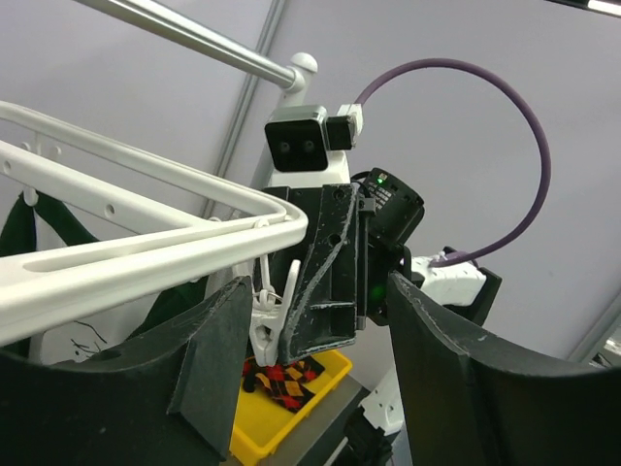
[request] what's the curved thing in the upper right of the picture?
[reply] it's a purple cable looping out from the robot arm.
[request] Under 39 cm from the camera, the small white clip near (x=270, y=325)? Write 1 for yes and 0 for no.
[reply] 1
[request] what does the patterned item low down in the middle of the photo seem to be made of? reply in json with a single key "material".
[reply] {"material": "fabric"}
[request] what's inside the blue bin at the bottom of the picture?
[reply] the bin is actually yellow, and it has some red, black and yellow patterned fabric in it.
